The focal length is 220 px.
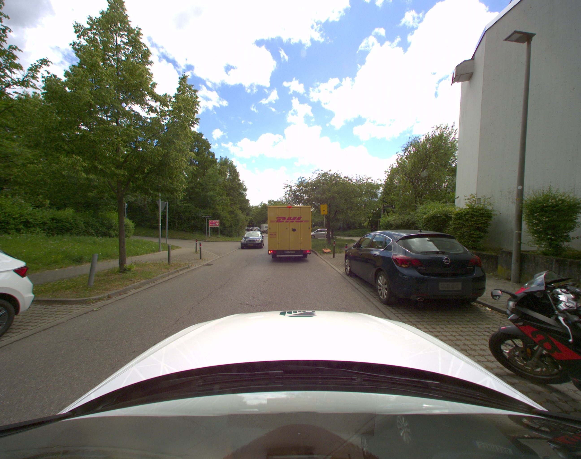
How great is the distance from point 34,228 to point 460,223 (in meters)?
17.8

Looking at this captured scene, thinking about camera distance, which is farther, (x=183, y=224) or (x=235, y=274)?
(x=183, y=224)

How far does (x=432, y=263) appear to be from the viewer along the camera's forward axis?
382 cm

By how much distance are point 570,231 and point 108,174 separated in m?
11.9

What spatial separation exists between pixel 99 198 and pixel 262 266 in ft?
19.9

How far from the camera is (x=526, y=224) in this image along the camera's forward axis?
17.7 ft

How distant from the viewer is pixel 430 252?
3803 millimetres

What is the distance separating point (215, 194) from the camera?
87.9 ft

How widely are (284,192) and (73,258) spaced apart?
13.2m

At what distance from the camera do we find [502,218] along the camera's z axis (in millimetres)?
7318

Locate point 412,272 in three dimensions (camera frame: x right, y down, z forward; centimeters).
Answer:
(206, 77, 382)

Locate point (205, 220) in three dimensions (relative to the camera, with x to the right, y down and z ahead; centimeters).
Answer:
(-1104, -90, 2689)

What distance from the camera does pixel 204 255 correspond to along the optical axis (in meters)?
12.4

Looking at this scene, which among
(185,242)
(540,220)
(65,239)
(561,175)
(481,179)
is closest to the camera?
(540,220)

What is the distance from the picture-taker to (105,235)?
14.0 metres

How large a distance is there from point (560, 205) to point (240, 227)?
3194 cm

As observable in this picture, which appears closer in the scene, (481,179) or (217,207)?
(481,179)

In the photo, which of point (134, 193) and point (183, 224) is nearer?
point (134, 193)

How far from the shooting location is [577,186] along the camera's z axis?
556 cm

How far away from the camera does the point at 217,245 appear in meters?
20.0

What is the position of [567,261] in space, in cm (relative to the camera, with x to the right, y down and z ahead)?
(586, 71, 467)

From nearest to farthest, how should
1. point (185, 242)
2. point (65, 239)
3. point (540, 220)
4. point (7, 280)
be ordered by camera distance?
point (7, 280) < point (540, 220) < point (65, 239) < point (185, 242)

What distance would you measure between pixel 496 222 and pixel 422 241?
4380mm
